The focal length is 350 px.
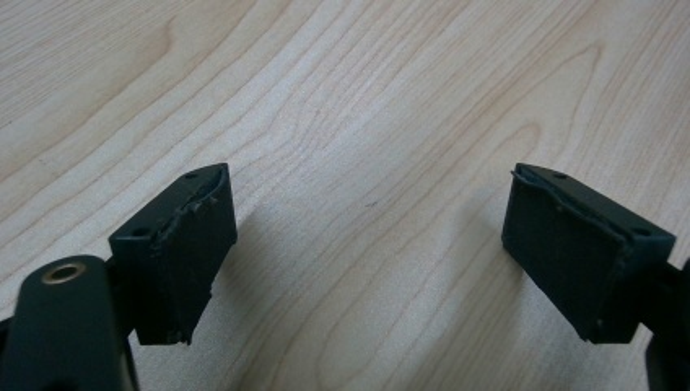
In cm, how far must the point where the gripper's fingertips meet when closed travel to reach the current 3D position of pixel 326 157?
2.5

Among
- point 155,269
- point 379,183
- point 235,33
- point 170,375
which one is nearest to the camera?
point 155,269

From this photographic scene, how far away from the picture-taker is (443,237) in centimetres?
10.3

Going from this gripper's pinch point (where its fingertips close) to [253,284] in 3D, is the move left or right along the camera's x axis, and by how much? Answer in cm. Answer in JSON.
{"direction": "left", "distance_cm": 3.6}

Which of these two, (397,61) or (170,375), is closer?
(170,375)

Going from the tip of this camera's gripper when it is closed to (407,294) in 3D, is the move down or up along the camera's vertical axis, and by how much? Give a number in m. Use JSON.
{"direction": "down", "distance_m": 0.020}

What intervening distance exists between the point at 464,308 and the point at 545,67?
94 mm

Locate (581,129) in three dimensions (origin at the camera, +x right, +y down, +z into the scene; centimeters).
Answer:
(8.0, -2.2, 11.7)

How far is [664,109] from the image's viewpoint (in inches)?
4.75

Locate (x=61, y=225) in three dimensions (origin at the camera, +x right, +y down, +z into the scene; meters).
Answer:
(-0.084, 0.009, 0.104)

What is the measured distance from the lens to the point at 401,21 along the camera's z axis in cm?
13.7

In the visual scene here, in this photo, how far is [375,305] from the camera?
0.312 feet

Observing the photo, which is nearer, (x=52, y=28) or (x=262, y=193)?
(x=262, y=193)

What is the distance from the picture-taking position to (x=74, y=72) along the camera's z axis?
0.126 metres

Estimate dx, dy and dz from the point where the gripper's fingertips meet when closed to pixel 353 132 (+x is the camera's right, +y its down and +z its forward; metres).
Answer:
(-0.007, -0.027, 0.004)

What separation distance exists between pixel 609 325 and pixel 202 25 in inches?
6.09

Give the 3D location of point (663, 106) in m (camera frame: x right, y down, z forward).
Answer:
(0.111, -0.031, 0.121)

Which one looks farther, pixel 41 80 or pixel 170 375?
pixel 41 80

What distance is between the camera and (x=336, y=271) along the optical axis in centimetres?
9.9

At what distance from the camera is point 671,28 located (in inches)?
5.37

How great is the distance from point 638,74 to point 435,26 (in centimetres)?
7.5

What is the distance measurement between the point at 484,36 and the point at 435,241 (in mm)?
85

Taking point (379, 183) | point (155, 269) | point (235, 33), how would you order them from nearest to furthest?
point (155, 269)
point (379, 183)
point (235, 33)

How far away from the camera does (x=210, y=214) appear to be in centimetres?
8.0

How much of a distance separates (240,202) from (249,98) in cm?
3.9

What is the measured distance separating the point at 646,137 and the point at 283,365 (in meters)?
0.135

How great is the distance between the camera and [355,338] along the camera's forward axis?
0.092m
